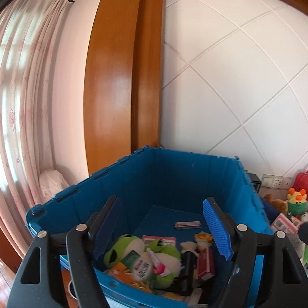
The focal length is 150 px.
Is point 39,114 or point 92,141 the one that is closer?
point 92,141

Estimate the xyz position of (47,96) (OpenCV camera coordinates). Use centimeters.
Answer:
(-85.7, -46.7, 86.1)

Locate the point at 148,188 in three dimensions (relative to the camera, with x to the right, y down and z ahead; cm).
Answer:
(-2.5, 14.6, 61.1)

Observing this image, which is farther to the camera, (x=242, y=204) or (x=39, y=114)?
(x=39, y=114)

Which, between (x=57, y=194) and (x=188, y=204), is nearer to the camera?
(x=57, y=194)

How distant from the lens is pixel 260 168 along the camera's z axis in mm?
632

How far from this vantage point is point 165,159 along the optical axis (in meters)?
0.618

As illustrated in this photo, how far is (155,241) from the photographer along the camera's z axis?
330 mm

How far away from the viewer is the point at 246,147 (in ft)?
2.081

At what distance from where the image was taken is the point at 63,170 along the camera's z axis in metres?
1.088

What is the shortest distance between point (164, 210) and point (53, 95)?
3.947 feet

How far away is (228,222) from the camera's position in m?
0.076

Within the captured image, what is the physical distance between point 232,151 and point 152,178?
422mm

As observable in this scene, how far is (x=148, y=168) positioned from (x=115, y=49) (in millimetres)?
589

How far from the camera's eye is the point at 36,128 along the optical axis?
33.22 inches

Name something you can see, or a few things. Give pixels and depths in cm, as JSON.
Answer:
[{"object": "black bag roll", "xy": [188, 265], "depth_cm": 29.0}, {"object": "red box", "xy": [205, 263], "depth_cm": 29.3}, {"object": "green frog plush", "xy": [123, 246], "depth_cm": 30.2}, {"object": "blue plastic crate", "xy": [179, 175], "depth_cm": 60.6}, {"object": "pink-and-white tube", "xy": [159, 263], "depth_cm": 27.1}]

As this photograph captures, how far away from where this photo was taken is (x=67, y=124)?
954 millimetres

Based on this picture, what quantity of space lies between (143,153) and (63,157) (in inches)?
34.31
